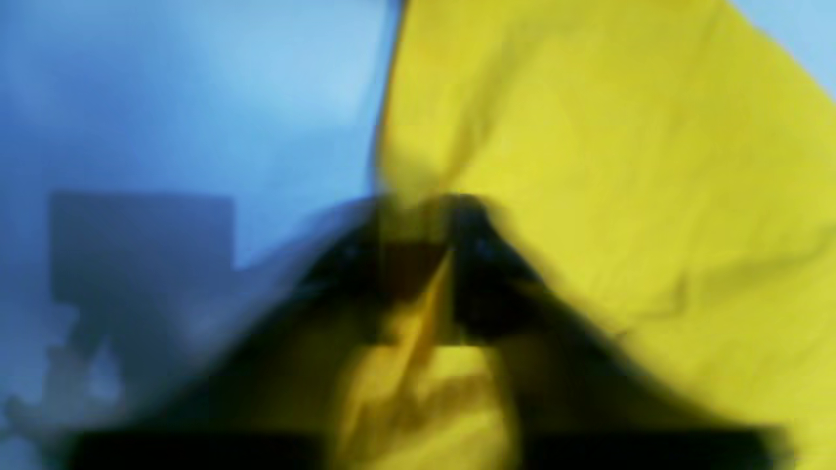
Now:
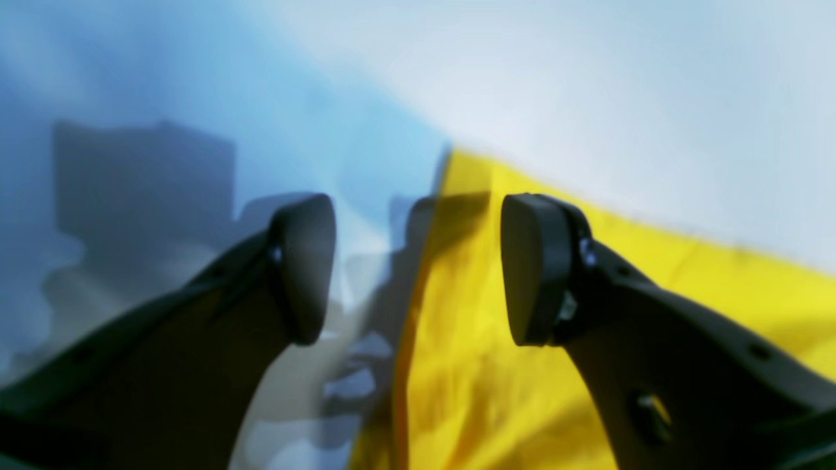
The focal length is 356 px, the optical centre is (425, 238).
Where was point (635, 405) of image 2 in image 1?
on the gripper
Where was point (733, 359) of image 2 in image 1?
on the gripper
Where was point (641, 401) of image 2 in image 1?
on the gripper
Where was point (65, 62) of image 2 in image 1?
out of view
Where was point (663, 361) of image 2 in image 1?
on the gripper
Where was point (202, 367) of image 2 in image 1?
on the gripper
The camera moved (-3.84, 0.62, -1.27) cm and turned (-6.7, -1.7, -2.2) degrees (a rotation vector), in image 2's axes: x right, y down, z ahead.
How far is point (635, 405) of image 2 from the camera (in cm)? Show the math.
In image 1: it moves with the camera, so can't triangulate
Depth by eye ≈ 7.0 cm
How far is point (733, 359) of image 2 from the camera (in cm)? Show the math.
In image 1: it moves with the camera, so can't triangulate
Depth by eye ≈ 5.1 cm
